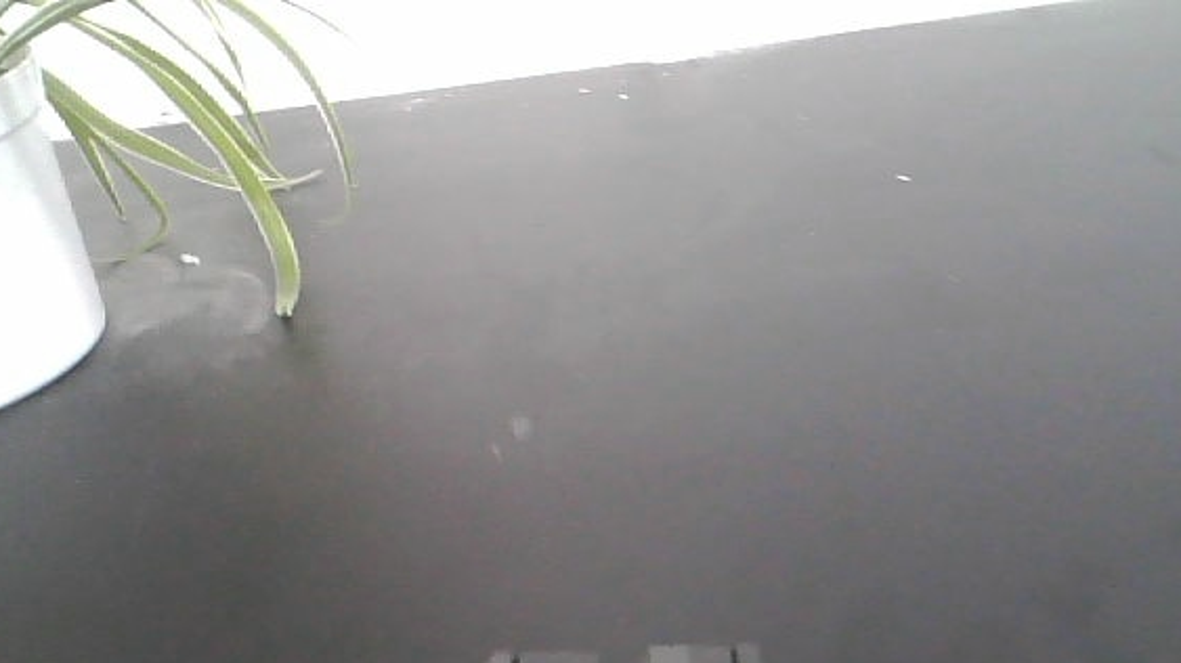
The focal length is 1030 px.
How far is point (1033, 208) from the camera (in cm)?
49.2
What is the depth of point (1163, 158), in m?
0.52
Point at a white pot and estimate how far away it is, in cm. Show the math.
Location: (38, 294)
Opposite edges: (39, 80), (39, 387)
Apparent size = 387 - 80 = 307 px
Real size ≈ 13.4 cm
Distance from the camera = focal length × real size / apparent size = 1030 × 13.4 / 307 = 45.0 cm
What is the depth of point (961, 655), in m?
0.28
